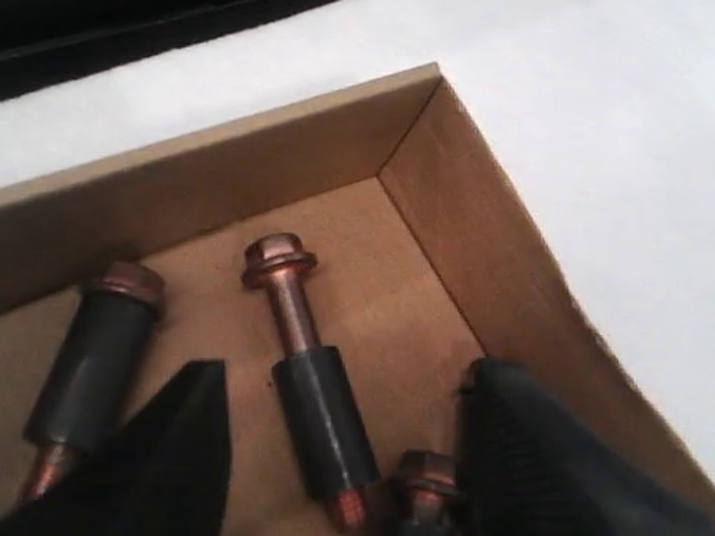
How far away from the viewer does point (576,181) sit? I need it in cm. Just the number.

25

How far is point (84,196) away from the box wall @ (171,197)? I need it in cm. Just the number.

2

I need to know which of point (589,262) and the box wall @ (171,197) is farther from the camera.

point (589,262)

